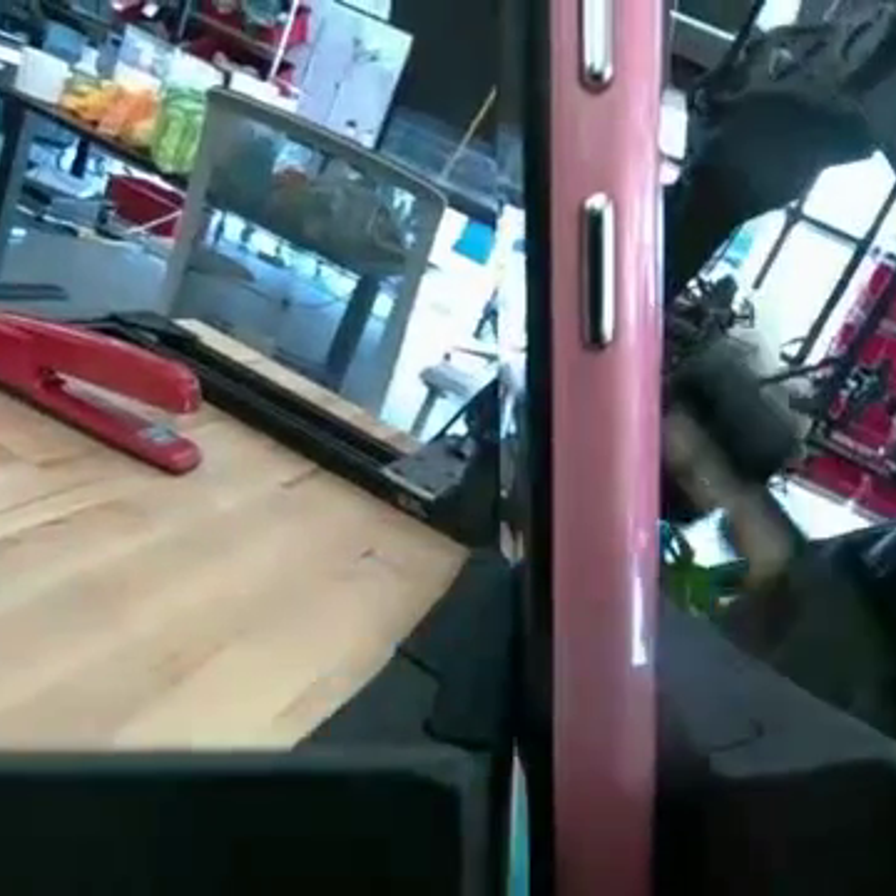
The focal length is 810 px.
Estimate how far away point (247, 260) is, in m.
1.524
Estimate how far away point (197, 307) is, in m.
1.558
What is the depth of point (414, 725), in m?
0.063
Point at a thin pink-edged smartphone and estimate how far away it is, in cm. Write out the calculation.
Position in the image: (588, 48)
Opposite edges: (523, 448), (658, 448)
Size in the image = 658 − 523 = 135 px
True size ≈ 1.1 cm
Distance from the camera = focal length × true size ÷ size in the image = 810 × 1.1 ÷ 135 = 6.6 cm
